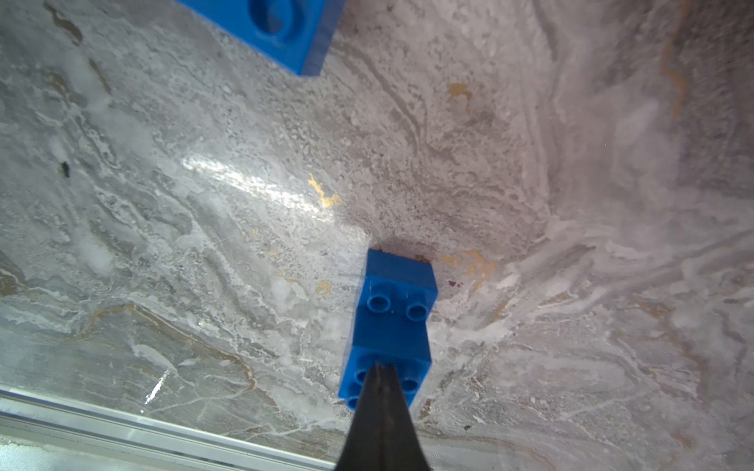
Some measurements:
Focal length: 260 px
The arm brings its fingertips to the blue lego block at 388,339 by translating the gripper 0.4 centimetres to the right, 0.7 centimetres up and 1.2 centimetres forward.
